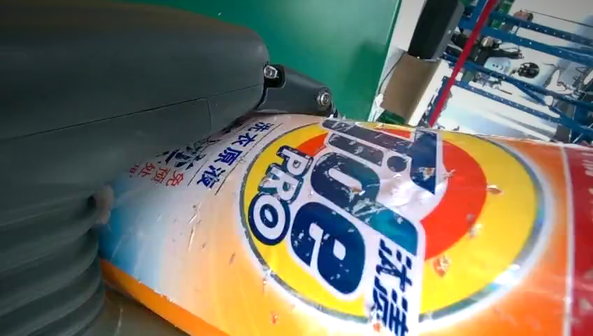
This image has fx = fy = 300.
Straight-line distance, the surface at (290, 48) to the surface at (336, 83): 0.220 metres.
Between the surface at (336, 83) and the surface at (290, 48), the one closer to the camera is the surface at (290, 48).
